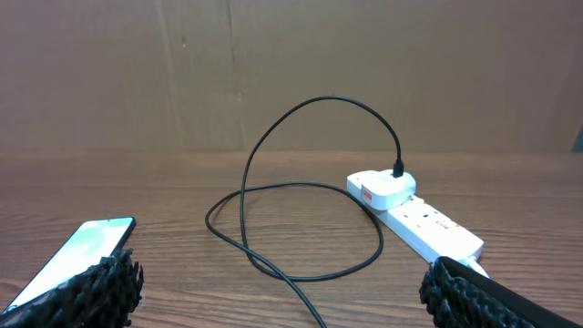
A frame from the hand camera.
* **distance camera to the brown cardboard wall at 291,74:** 58 cm.
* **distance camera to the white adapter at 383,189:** 38 cm.
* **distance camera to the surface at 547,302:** 28 cm.
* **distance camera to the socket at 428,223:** 36 cm.
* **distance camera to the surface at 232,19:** 55 cm.
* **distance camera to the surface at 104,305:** 8 cm.
